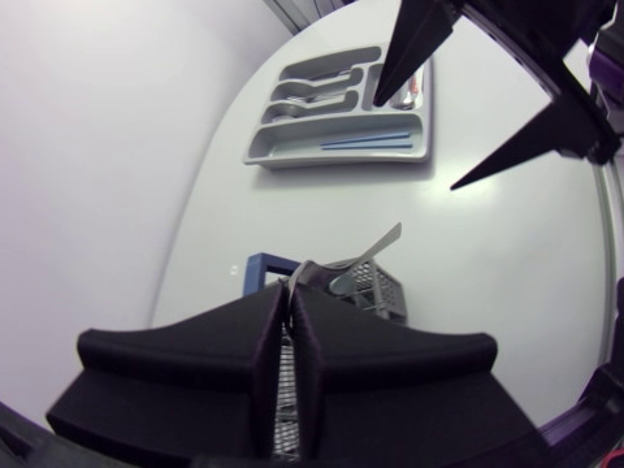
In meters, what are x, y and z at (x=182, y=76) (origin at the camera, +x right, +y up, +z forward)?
(-0.371, 0.458, 0.708)

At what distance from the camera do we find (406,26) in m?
0.122

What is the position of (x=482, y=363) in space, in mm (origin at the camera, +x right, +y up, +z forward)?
(31, -24, 43)

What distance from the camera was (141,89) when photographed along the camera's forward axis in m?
0.609

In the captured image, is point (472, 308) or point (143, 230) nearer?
point (472, 308)

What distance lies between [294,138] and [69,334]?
0.689 m

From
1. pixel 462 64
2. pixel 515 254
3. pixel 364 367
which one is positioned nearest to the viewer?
pixel 364 367

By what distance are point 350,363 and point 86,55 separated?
32.51 inches

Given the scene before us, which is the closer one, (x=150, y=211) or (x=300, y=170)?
(x=300, y=170)

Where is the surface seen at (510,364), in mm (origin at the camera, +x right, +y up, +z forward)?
(234, -156, 263)

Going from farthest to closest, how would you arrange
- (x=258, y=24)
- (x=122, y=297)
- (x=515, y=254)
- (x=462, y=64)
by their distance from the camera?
(x=258, y=24) → (x=122, y=297) → (x=462, y=64) → (x=515, y=254)

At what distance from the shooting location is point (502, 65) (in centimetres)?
37.7

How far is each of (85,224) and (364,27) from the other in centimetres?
83.5

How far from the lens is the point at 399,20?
122 mm

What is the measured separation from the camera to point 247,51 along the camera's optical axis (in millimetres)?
907

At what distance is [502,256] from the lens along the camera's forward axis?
0.313m

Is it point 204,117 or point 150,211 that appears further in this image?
point 204,117

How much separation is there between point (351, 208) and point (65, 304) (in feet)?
2.135

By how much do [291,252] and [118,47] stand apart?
2.270 feet

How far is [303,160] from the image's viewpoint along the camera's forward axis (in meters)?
0.490

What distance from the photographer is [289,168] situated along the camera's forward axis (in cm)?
56.8

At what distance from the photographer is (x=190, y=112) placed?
0.747m

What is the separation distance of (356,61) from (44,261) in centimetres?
81.2
